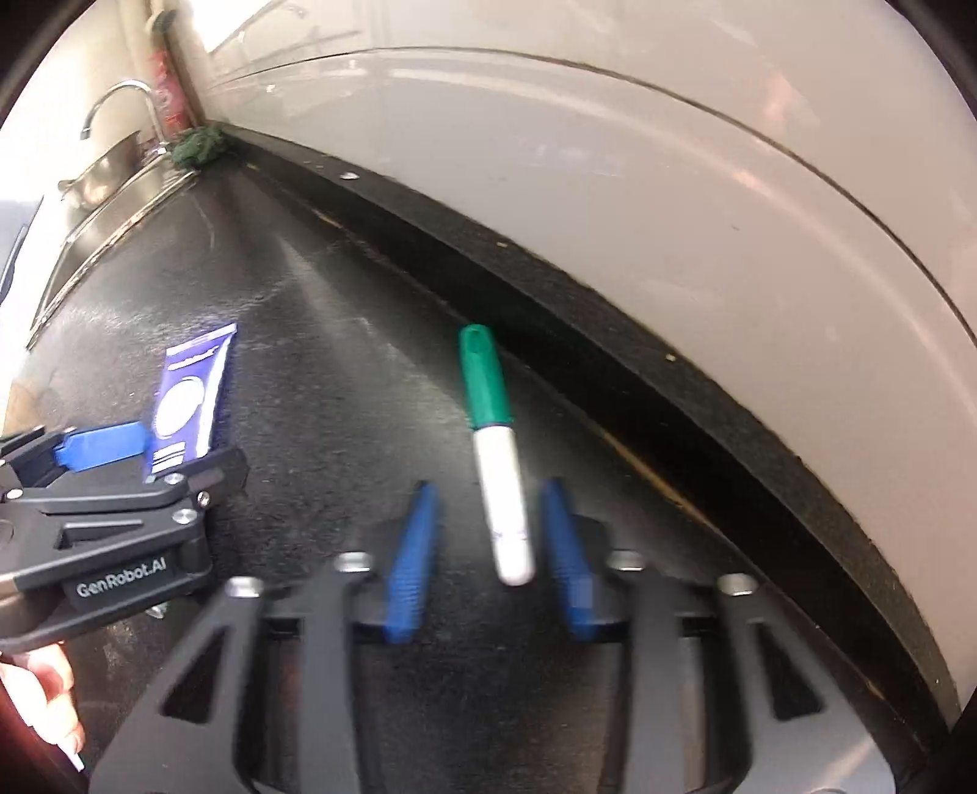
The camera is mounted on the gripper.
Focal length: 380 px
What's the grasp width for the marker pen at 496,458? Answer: 1.4 cm
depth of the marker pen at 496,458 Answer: 12.1 cm
